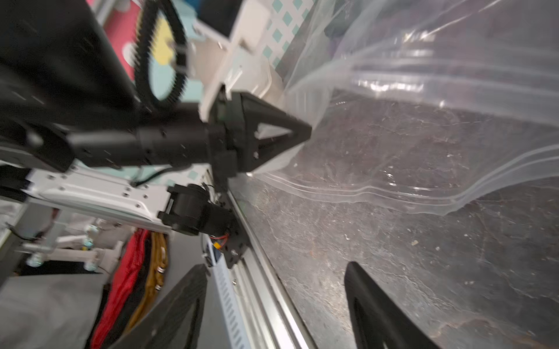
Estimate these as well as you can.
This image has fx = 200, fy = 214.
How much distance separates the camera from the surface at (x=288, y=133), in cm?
21.8 cm
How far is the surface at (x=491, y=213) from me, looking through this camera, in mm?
175 mm
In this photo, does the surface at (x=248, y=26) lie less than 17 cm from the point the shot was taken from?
yes
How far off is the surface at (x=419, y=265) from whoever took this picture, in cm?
19.5 cm
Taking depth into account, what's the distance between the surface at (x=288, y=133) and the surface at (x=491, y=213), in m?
0.198 m
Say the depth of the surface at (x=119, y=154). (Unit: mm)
168 mm
